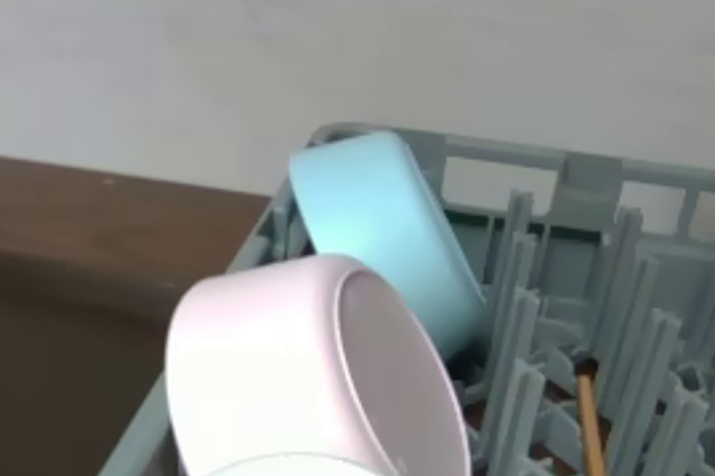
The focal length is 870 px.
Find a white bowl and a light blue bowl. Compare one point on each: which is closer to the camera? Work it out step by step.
White bowl: at (306, 370), depth ≈ 23.9 cm
Light blue bowl: at (370, 211), depth ≈ 33.8 cm
Compare the depths: 23.9 < 33.8
Answer: white bowl
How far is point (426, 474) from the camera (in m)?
0.258
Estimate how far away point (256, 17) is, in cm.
57.3
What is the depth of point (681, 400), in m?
0.286
